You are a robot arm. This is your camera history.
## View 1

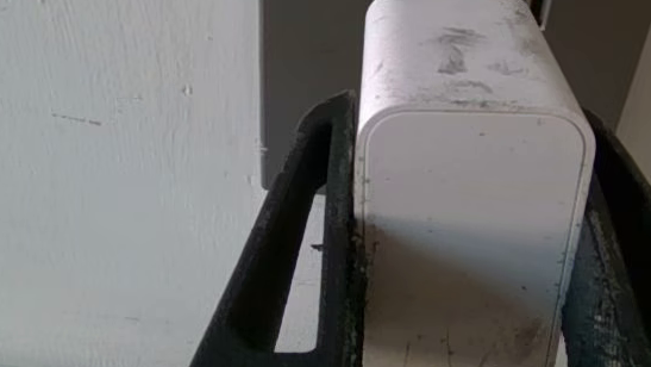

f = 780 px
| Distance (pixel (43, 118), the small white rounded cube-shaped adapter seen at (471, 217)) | 14.7 cm |
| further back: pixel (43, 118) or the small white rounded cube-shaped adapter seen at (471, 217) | pixel (43, 118) |
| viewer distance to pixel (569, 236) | 9.8 cm |
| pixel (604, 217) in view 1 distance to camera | 9.5 cm |
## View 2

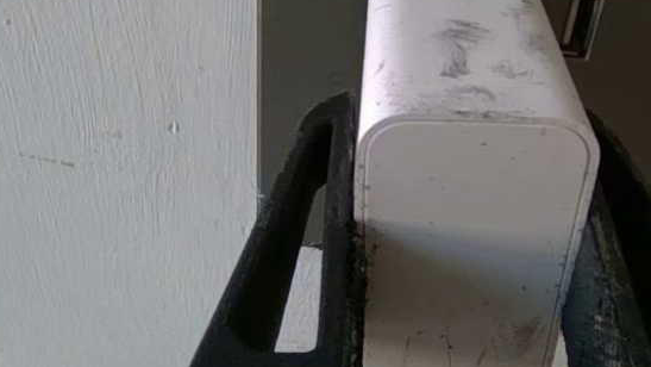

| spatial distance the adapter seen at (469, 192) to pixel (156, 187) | 10.8 cm |
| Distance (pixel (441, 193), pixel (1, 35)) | 11.5 cm |
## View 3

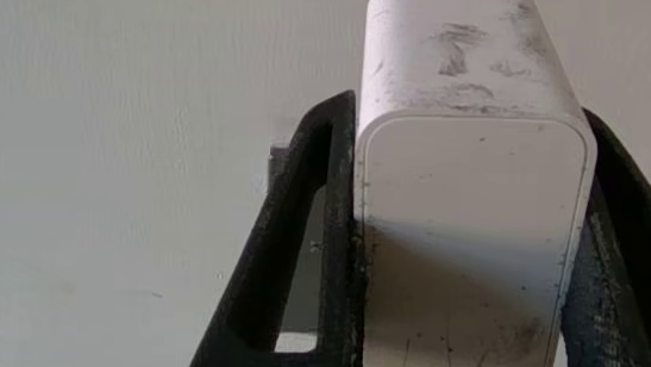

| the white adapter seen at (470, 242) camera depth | 9.8 cm |
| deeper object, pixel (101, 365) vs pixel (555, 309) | pixel (101, 365) |
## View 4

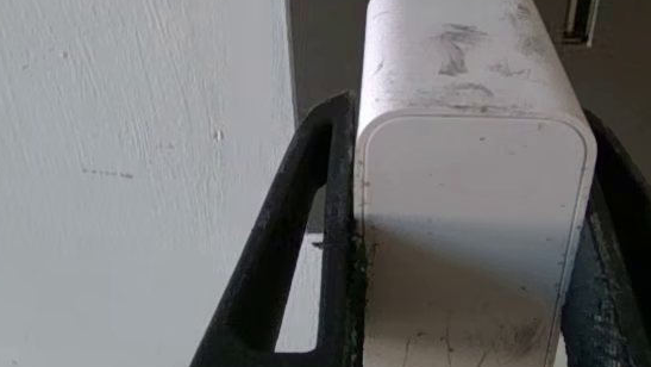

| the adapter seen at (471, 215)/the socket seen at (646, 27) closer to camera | the adapter |
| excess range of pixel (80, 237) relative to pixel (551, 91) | 12.4 cm |
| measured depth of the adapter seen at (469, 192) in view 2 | 9.2 cm |
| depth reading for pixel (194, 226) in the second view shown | 18.9 cm |
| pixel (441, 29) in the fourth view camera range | 10.5 cm |
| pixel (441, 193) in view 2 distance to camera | 9.3 cm |
